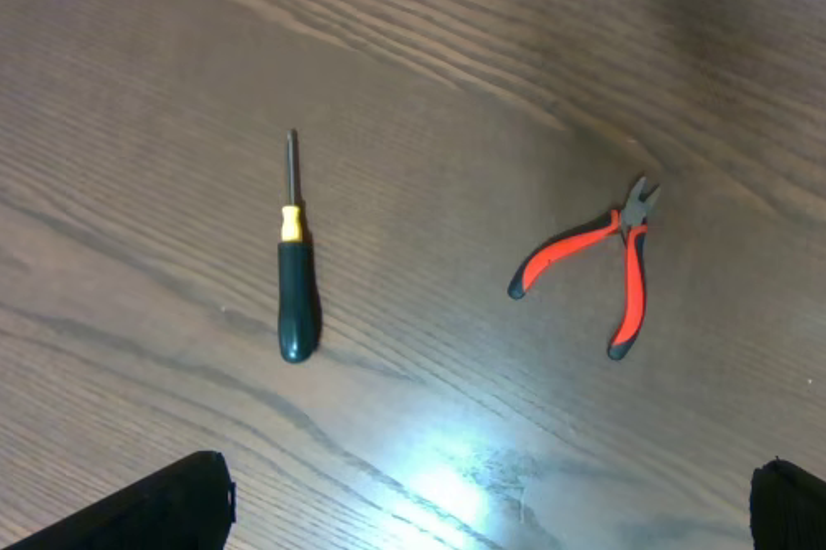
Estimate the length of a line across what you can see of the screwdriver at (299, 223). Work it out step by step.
Actual size: about 14.2 cm
Edges: (299, 147), (299, 362)
Size in the image = 362 - 147 = 215 px
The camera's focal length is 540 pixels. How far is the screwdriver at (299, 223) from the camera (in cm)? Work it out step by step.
Depth = focal length * actual size / size in the image = 540 * 14.2 / 215 = 35.7 cm
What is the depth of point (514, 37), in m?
0.342
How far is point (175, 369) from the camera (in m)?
0.360
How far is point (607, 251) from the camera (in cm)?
33.3
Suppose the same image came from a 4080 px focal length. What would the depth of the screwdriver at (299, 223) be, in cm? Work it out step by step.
Depth = focal length * actual size / size in the image = 4080 * 14.2 / 215 = 269.5 cm
